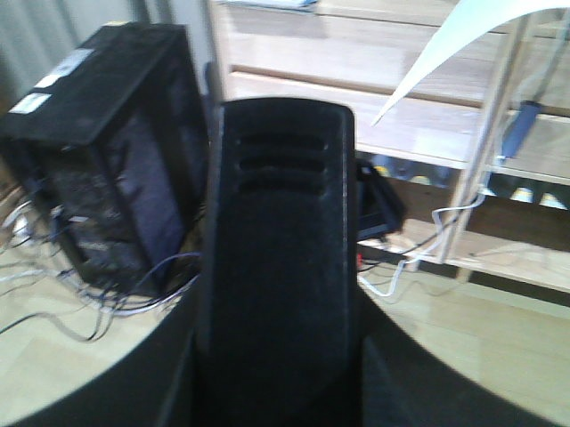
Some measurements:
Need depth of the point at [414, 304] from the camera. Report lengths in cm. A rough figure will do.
~118 cm
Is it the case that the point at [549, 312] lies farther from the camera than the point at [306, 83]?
yes
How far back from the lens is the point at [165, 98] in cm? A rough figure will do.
~112 cm
